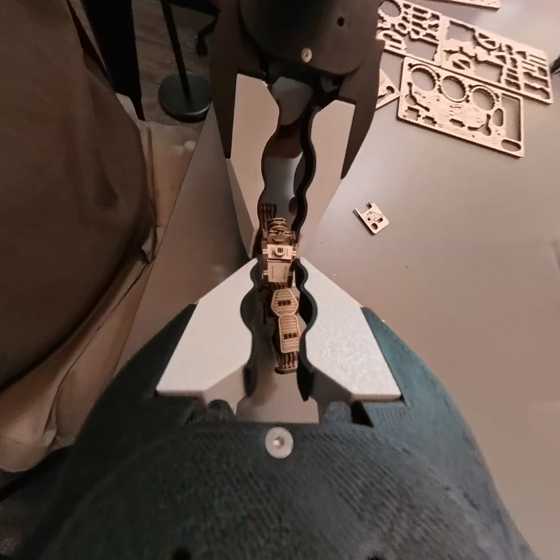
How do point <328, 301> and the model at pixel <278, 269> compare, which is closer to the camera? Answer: point <328, 301>
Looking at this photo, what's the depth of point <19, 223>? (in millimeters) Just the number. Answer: 147
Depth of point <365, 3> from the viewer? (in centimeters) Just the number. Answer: 12
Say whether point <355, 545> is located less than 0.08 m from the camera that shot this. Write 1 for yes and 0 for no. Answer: 1
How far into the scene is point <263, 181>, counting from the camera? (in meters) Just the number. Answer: 0.14
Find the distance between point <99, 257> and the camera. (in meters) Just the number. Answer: 0.20
